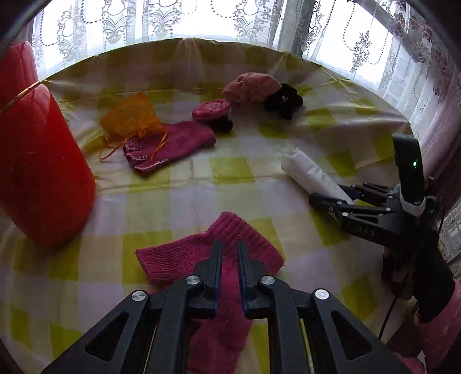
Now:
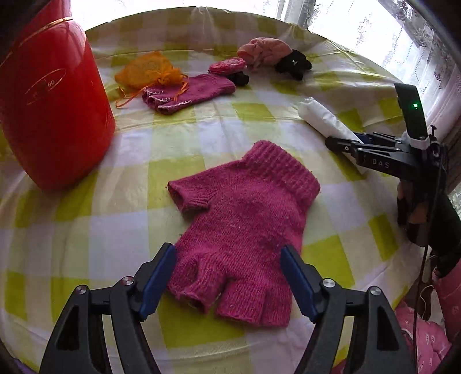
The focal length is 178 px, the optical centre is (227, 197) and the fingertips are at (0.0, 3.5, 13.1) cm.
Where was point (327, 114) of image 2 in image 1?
[312, 168]
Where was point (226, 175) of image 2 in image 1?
[189, 249]
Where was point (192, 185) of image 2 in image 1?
[155, 259]
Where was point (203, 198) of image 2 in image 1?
[165, 273]
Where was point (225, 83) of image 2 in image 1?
[204, 135]
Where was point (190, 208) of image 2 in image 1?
[154, 282]
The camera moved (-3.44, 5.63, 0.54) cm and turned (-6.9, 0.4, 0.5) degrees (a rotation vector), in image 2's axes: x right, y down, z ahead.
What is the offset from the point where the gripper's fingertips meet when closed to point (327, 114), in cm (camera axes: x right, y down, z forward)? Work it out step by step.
In image 1: (312, 168)
Lens distortion: too large to triangulate
Estimated depth ~ 20.9 cm
Right of the camera ~ 14.6 cm
Down from the camera ~ -12.2 cm
Offset = (right, down, depth) - fingertips = (14.6, -12.2, 20.9) - (0.0, 3.5, 13.1) = (14.6, -15.7, 7.8) cm
Between the fingers? no
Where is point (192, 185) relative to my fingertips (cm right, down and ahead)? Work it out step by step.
In image 1: (155, 259)
Lens distortion: too large to triangulate
Estimated depth ~ 14.4 cm
Right of the camera = (x - centre x) * depth / focal length = (192 - 227) * 14.4 / 178 = -2.8 cm
Down from the camera = (y - centre y) * depth / focal length = (185 - 197) * 14.4 / 178 = -1.0 cm
Offset = (right, down, depth) - fingertips = (-2.8, -1.0, 14.4) - (0.0, 3.5, 13.1) = (-2.8, -4.5, 1.3) cm
Between the fingers? no
